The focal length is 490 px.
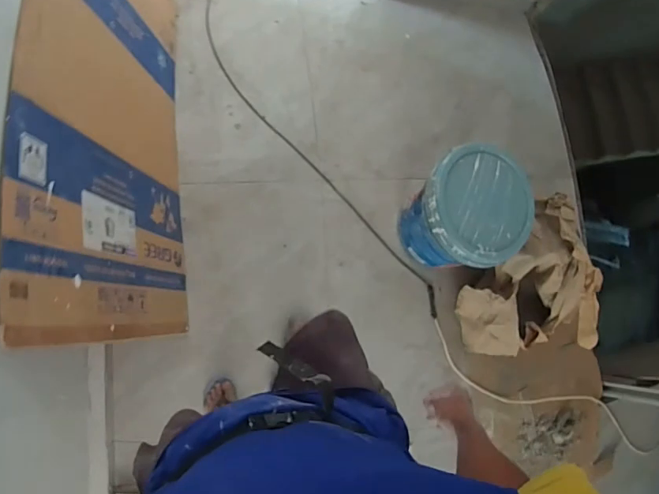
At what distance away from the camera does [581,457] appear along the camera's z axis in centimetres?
151.5

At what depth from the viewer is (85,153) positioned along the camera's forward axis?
2.793ft

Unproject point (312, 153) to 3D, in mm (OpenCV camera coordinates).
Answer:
(-50, -294, 1532)

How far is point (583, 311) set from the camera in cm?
134.1

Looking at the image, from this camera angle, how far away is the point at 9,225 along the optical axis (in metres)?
0.607

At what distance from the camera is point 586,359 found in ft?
5.137

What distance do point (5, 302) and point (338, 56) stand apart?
135.7cm

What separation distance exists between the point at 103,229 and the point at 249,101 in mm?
749

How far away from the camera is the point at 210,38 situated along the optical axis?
1.515 m

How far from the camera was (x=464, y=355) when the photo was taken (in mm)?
1535

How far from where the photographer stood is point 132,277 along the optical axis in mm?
1030

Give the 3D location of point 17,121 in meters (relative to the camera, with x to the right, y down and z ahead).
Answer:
(-0.488, -0.202, 0.639)

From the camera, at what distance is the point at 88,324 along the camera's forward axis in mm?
822

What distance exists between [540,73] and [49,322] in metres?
1.898

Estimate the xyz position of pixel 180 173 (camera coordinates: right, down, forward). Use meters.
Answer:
(-0.446, -0.223, 1.398)
